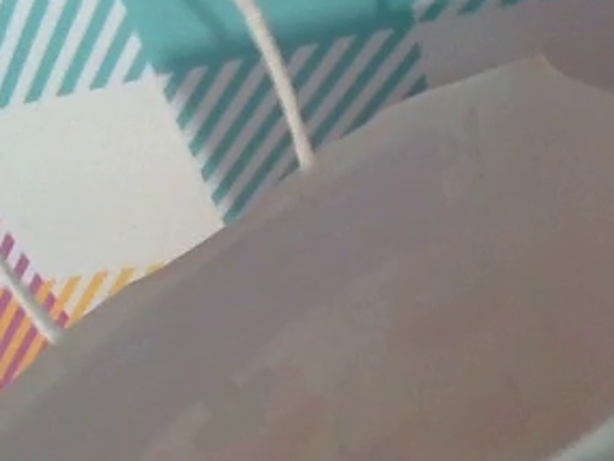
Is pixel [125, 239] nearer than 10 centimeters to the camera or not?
no

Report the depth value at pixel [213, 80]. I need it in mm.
287 millimeters

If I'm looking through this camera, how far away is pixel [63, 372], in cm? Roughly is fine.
20 centimeters

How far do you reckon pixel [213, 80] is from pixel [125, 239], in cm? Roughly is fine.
9 centimeters

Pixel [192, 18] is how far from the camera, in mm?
271 millimeters

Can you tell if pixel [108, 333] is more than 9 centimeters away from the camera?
yes

